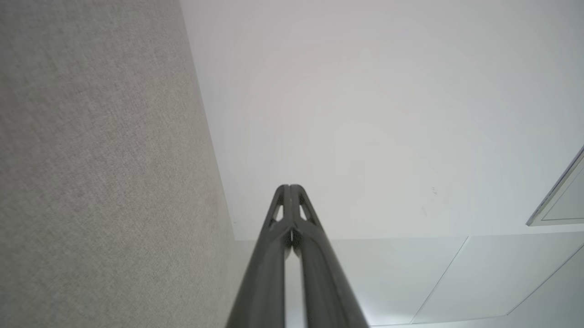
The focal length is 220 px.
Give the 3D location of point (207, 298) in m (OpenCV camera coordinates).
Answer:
(-0.136, 0.232, 0.355)

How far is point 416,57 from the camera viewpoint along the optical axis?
0.497 meters

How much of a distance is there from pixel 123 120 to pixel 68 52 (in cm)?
6.2

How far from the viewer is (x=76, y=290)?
146mm

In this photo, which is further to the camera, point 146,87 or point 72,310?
point 146,87

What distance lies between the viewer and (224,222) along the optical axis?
464 millimetres

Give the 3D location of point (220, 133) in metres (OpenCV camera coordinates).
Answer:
(-0.190, -0.055, 0.601)

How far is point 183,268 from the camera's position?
11.12 inches

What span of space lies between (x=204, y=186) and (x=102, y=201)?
0.191m

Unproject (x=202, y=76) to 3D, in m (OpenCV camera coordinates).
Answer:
(-0.209, -0.182, 0.527)

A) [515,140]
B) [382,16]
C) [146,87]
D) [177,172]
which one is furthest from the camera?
[515,140]

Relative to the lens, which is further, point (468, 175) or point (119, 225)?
point (468, 175)

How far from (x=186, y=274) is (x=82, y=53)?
26.8 centimetres

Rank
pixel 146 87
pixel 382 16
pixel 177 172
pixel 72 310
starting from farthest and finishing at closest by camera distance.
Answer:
1. pixel 382 16
2. pixel 177 172
3. pixel 146 87
4. pixel 72 310

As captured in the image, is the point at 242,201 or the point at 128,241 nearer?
the point at 128,241

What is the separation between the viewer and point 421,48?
0.489 m

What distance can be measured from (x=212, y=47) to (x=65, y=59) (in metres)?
0.393

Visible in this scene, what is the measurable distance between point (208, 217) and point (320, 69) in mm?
388

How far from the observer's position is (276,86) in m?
0.535

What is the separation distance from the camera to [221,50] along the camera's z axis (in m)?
0.499

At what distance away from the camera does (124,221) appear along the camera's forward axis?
19.0 centimetres

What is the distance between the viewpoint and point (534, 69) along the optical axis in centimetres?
49.2

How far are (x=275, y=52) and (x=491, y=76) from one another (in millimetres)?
496
